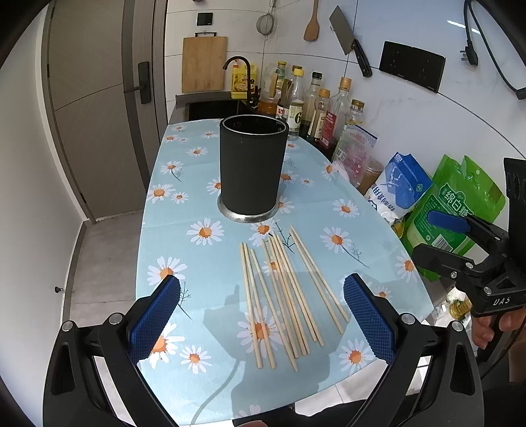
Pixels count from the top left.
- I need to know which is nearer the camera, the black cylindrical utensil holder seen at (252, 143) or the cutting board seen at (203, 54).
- the black cylindrical utensil holder
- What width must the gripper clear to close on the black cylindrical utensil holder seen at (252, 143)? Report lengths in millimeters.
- about 99 mm
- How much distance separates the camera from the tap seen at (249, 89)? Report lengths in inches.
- about 38.5 in
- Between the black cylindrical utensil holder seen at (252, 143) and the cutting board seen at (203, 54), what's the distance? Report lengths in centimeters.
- about 107.0 cm
